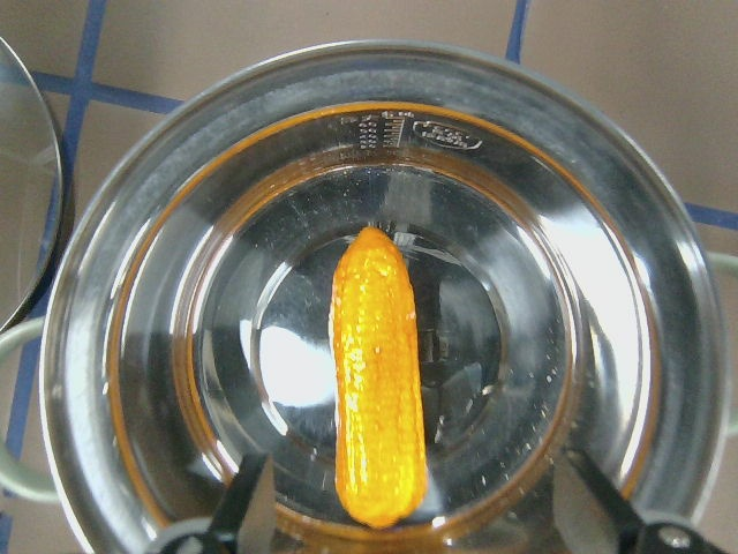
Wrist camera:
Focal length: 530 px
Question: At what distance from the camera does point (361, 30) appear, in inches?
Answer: approx. 12.3 in

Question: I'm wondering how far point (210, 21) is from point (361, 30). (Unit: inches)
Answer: approx. 3.5 in

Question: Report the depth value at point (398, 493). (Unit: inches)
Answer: approx. 9.2 in

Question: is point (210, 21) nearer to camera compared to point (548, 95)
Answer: no

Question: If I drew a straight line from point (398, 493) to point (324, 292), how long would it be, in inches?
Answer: approx. 4.1 in

